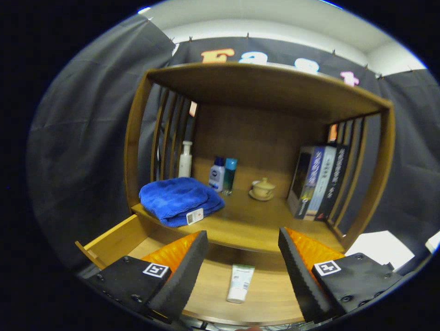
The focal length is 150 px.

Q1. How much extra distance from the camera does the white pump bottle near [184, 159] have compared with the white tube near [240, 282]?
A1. 299 millimetres

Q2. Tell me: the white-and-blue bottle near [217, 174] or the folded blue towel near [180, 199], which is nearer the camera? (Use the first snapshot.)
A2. the folded blue towel

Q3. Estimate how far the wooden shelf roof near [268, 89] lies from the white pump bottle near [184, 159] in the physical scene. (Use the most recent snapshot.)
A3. 385 millimetres

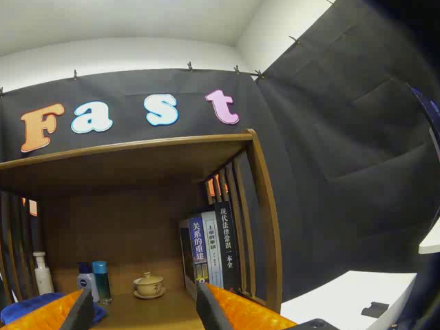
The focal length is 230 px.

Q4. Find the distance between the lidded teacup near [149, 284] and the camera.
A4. 496 millimetres

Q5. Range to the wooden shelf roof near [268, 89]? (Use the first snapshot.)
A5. 321 millimetres

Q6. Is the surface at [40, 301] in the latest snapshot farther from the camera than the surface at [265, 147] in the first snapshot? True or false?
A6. false

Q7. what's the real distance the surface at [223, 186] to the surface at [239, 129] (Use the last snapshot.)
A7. 889 millimetres

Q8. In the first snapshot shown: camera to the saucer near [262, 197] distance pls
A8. 514 millimetres

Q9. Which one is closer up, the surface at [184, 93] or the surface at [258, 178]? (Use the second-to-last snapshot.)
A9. the surface at [184, 93]

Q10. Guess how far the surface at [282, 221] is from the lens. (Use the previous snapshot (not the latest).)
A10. 379 millimetres

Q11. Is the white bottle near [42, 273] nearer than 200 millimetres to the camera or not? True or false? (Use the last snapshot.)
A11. false

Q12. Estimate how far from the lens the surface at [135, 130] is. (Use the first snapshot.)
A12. 316 millimetres

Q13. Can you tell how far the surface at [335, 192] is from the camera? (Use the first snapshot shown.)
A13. 344 millimetres

